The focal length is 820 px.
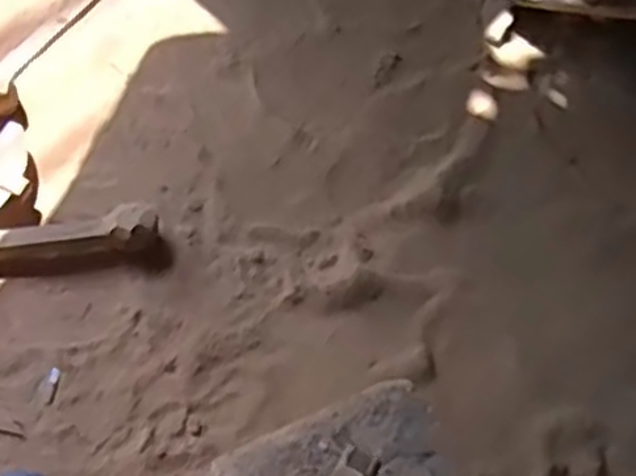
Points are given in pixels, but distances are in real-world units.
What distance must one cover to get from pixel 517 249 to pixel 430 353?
0.603 ft

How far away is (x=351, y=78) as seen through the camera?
1.15 meters

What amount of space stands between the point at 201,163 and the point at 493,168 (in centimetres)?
37.6

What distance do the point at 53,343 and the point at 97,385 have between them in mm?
73

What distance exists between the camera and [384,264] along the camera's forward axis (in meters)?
1.02

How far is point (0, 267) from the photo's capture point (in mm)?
892

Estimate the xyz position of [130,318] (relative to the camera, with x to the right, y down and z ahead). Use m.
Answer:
(-0.215, 0.092, 0.909)

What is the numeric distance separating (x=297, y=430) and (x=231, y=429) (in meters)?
0.17

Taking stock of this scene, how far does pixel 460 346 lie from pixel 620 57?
523 mm

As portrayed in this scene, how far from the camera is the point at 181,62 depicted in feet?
3.59

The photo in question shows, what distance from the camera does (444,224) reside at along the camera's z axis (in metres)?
1.06

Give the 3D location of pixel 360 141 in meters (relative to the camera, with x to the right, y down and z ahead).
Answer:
(0.049, -0.124, 1.107)

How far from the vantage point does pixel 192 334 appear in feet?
3.01

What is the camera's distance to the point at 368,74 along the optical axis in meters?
1.16

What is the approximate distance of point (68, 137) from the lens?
1.00 metres

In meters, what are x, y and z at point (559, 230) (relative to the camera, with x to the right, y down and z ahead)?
(0.289, -0.005, 1.086)

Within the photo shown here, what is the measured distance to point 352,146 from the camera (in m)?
1.10
